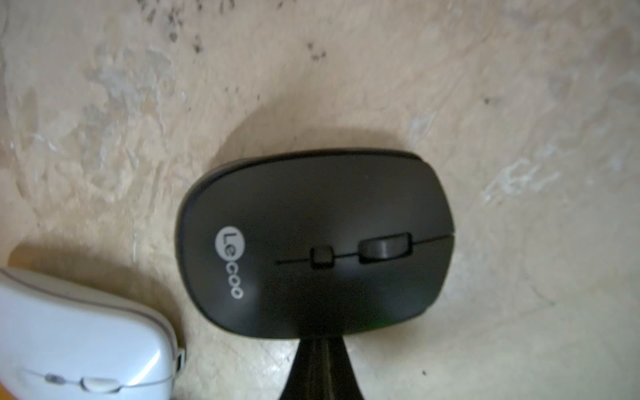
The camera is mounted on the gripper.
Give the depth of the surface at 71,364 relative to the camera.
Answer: 9.5 cm.
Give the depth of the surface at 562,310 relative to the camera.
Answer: 8.2 cm.
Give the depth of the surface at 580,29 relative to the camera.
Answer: 7.1 cm.
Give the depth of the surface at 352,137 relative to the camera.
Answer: 8.7 cm.
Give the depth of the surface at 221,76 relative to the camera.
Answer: 9.2 cm.
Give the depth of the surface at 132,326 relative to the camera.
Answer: 9.7 cm.
